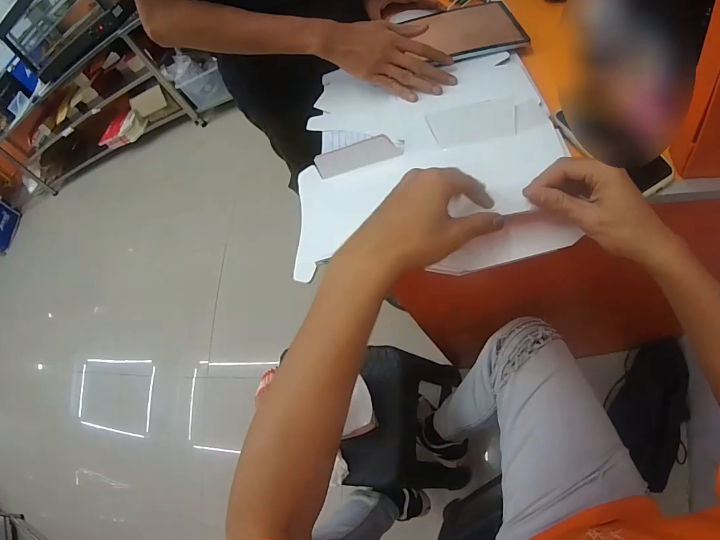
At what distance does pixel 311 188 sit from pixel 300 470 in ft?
1.13

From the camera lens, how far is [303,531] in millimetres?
270

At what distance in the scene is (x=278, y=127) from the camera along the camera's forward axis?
0.65 metres

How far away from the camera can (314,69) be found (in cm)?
55.8

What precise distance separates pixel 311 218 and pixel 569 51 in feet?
1.48

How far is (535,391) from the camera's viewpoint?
0.53m

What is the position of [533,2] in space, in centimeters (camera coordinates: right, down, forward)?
(28.1, -46.4, 54.0)

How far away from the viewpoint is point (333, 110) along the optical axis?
1.829 feet

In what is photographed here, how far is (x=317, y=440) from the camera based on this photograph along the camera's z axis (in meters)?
0.28

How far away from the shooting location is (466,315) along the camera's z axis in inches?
49.09

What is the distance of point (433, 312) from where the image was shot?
1.30m

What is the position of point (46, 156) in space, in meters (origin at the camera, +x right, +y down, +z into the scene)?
(-2.477, -0.873, 2.377)

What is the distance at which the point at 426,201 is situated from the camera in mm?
314

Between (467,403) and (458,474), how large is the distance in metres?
0.31

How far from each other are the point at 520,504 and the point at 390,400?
315 mm

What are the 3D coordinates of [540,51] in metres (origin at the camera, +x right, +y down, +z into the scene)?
(0.256, -0.325, 0.494)
